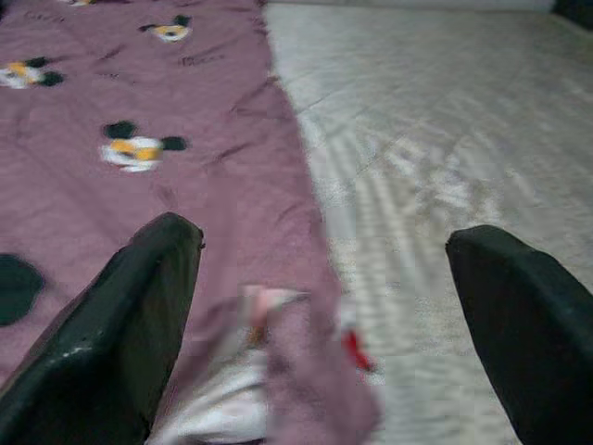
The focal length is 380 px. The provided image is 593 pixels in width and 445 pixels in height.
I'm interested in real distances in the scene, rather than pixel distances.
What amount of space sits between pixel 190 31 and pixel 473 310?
38.76 inches

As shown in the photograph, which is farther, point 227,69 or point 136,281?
point 227,69

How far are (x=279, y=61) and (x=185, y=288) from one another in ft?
2.98

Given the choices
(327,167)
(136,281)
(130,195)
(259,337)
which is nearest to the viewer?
(136,281)

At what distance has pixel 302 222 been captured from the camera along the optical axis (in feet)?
1.61

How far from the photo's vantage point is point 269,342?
33.1cm

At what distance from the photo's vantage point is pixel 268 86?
29.79 inches

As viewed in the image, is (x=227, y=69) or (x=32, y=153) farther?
(x=227, y=69)

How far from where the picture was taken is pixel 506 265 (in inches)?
2.99

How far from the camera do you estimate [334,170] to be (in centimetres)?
63.1

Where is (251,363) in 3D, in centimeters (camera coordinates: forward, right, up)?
(34.0, -3.9, -12.8)

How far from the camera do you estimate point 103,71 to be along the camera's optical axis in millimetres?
759

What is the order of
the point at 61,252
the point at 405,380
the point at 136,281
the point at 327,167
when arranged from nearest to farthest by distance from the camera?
1. the point at 136,281
2. the point at 405,380
3. the point at 61,252
4. the point at 327,167

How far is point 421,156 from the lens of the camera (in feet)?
2.23

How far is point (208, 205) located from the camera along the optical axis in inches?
20.52

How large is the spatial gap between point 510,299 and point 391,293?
0.41m

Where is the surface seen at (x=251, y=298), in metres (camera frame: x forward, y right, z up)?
(0.324, -0.037, -0.067)

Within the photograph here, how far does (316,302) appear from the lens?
1.095ft

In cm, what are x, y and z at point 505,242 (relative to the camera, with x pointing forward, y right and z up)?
(8.4, 4.7, -0.5)

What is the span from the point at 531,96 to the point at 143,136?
0.87 metres

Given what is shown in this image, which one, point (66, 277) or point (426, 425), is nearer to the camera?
point (426, 425)

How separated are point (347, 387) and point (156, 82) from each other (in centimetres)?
68.2

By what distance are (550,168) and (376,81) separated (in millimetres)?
406
